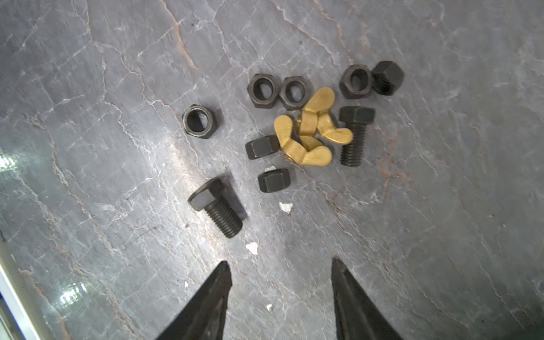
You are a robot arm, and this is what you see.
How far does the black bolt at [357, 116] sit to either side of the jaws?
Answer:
5.0 centimetres to the right to line up with the black bolt at [357, 116].
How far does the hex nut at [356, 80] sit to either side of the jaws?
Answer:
5.7 centimetres to the right to line up with the hex nut at [356, 80].
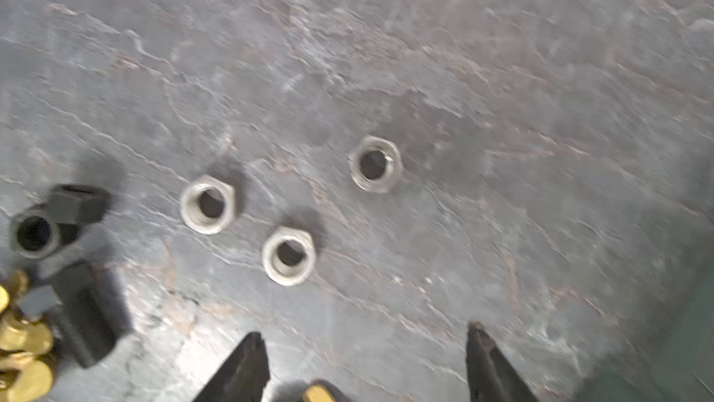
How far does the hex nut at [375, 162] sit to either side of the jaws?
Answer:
0.4 centimetres to the right to line up with the hex nut at [375, 162].
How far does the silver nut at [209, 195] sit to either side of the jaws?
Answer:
7.6 centimetres to the left to line up with the silver nut at [209, 195].
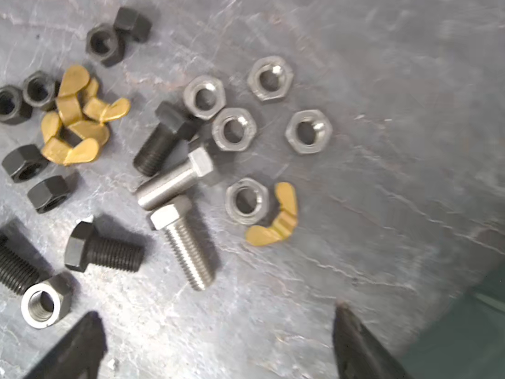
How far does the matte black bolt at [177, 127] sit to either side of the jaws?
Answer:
2.3 centimetres to the left to line up with the matte black bolt at [177, 127].
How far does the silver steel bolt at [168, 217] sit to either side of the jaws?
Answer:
2.8 centimetres to the left to line up with the silver steel bolt at [168, 217].
